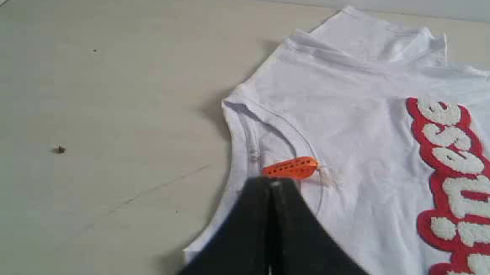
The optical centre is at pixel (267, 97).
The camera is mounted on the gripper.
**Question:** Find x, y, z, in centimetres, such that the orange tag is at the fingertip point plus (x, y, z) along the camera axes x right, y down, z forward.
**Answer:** (2.4, 2.8, 22.8)

